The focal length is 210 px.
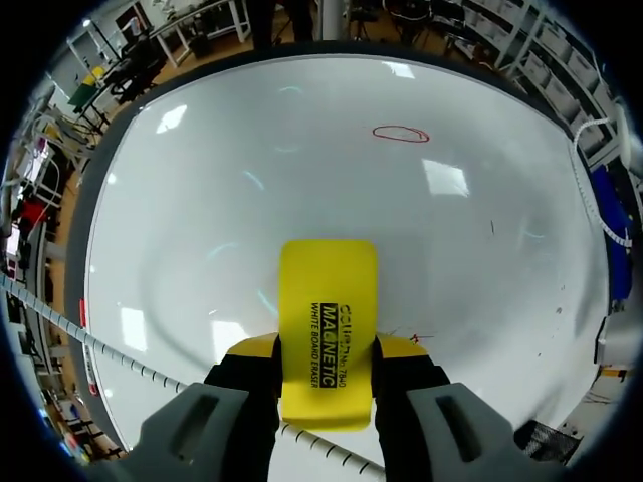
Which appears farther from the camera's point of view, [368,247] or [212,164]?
[212,164]

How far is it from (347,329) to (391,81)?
0.24 m

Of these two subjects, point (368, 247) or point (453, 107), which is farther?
point (453, 107)

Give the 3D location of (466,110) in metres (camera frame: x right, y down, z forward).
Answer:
(0.158, -0.152, 0.164)

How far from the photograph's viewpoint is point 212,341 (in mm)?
121

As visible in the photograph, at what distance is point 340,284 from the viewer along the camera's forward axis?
3.67 inches

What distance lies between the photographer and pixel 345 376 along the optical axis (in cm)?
8.5

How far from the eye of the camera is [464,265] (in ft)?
0.42

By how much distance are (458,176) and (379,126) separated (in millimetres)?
79

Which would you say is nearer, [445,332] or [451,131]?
[445,332]

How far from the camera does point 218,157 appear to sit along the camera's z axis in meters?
0.15

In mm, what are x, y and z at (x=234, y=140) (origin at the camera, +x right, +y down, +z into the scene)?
(-81, -93, 158)

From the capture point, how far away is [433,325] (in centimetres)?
12.0

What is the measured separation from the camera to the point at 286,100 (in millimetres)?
167

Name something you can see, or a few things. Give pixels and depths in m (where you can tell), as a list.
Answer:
- eraser (329, 332): 0.089 m
- faint red trace (417, 338)

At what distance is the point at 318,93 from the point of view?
16.8 cm

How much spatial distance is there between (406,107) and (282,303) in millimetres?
198

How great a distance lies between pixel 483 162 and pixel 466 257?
0.10 metres
